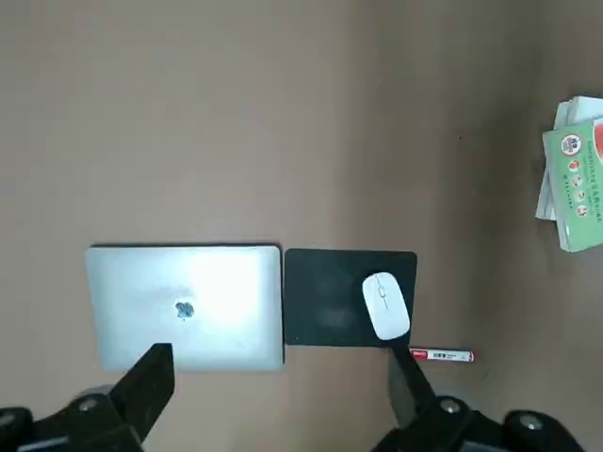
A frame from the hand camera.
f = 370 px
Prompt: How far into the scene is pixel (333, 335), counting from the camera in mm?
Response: 598

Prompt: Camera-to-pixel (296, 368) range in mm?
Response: 611

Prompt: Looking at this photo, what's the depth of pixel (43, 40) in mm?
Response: 517

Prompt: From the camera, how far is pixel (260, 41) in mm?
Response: 517

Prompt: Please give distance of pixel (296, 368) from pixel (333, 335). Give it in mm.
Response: 86

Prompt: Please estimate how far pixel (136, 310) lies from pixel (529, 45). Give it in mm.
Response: 715

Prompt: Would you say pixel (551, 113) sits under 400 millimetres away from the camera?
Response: no

